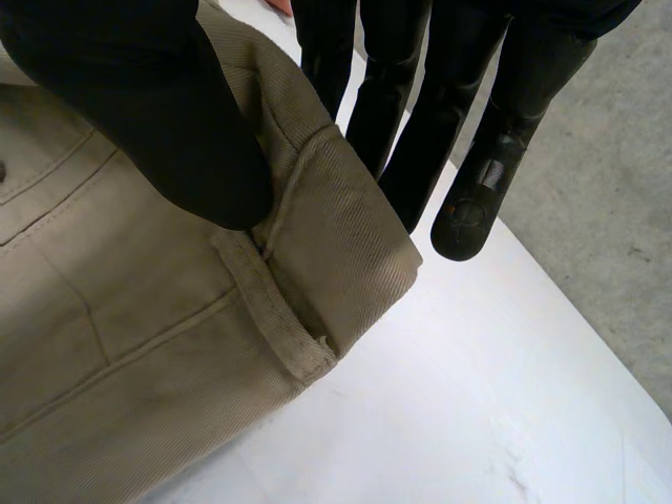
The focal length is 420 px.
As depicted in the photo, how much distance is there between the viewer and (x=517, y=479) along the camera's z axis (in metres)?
0.29

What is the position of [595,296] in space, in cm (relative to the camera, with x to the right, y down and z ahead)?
(37.4, 6.8, 58.3)

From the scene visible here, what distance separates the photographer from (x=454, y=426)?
28.2 cm

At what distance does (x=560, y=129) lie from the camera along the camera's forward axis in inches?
21.66

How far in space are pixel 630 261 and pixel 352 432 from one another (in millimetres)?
510

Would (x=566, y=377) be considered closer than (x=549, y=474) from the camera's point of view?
No

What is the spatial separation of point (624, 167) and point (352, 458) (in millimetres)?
520

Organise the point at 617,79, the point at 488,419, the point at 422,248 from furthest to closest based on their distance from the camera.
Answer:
the point at 617,79, the point at 422,248, the point at 488,419

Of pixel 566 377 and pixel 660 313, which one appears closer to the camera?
pixel 566 377

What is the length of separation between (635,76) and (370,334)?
48.0 cm

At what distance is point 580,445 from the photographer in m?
0.37

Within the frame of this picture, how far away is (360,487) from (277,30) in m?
0.49

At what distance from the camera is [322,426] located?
0.22 m

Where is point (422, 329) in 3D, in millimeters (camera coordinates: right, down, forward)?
(71, 63, 325)

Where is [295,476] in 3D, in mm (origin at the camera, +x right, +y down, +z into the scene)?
(-17, 108, 195)

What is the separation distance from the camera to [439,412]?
0.28 m

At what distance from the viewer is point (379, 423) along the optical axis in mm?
244

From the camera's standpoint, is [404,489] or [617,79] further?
[617,79]

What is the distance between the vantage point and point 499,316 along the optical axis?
420 mm

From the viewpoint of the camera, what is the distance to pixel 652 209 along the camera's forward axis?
520mm

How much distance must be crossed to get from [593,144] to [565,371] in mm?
297

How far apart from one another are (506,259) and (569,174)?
0.506 ft

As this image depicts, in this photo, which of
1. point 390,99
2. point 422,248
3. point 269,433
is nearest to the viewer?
point 390,99
